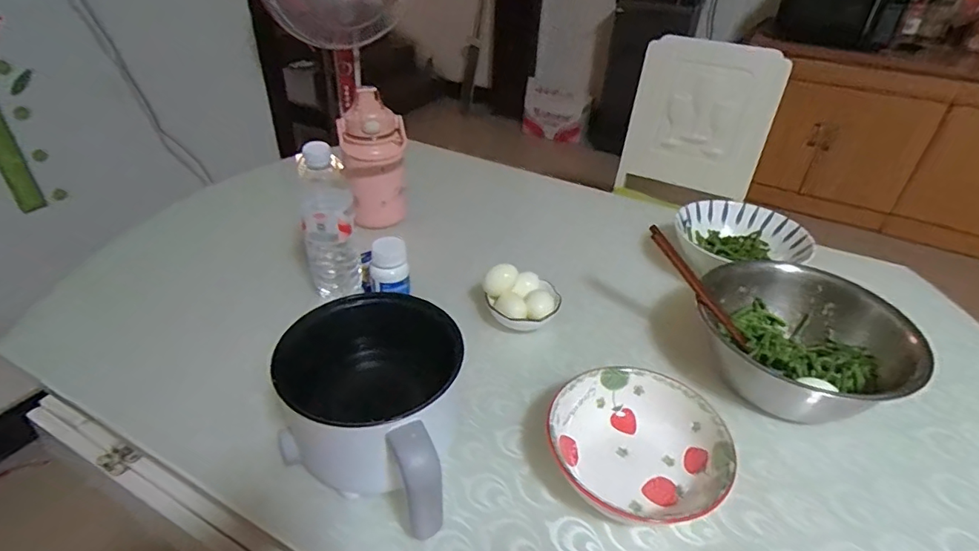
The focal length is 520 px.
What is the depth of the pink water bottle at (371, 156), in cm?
85.6
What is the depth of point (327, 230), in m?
0.669
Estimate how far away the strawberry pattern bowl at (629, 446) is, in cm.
53.9
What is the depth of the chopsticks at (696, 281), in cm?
63.1
